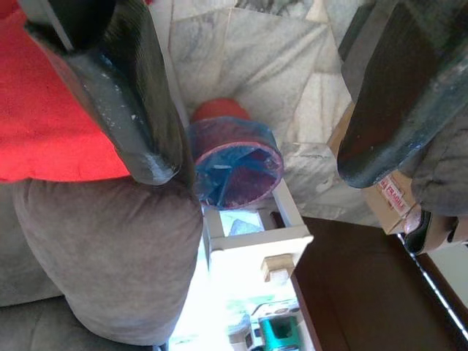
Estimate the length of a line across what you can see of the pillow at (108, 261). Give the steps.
Physical span ≈ 25.3 cm
Opposite edges: (39, 261), (195, 261)
Apparent span = 195 - 39 = 156 px
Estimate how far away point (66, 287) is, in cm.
50.4
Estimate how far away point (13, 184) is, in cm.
45.1
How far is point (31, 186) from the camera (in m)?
0.376
